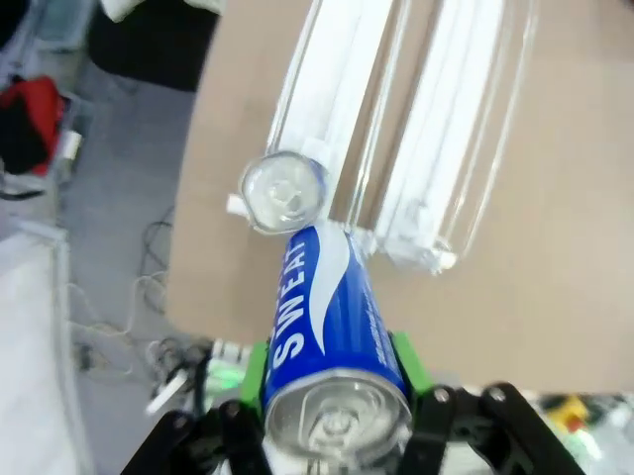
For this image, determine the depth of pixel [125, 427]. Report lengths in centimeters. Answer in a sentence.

In this image, the depth of pixel [125, 427] is roughly 156 cm.

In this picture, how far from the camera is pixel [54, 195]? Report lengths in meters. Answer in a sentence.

The camera is separated from pixel [54, 195] by 1.21 m.

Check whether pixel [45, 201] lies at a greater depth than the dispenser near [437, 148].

yes

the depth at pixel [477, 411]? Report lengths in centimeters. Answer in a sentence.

In this image, the depth of pixel [477, 411] is roughly 10 cm.

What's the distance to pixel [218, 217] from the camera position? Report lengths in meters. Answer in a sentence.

Along the camera's viewing axis, pixel [218, 217] is 0.36 m out.

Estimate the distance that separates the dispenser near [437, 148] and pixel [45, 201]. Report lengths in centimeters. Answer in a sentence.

A straight line from the dispenser near [437, 148] to pixel [45, 201] would be 160 cm long.

